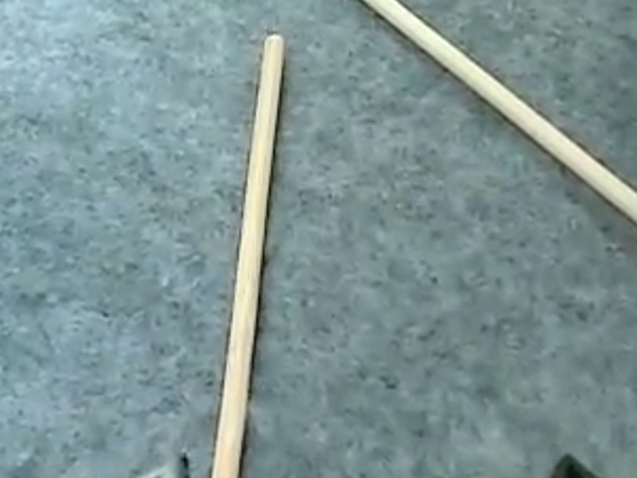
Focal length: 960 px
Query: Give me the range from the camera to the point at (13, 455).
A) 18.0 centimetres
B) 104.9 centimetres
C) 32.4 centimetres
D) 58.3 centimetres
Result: A
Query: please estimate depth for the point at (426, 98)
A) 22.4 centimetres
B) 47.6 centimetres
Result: A
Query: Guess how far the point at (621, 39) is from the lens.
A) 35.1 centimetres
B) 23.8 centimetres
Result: B
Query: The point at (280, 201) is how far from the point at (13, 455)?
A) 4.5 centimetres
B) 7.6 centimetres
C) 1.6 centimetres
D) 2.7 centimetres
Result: B
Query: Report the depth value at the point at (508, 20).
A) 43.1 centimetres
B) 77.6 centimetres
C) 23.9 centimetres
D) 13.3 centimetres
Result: C
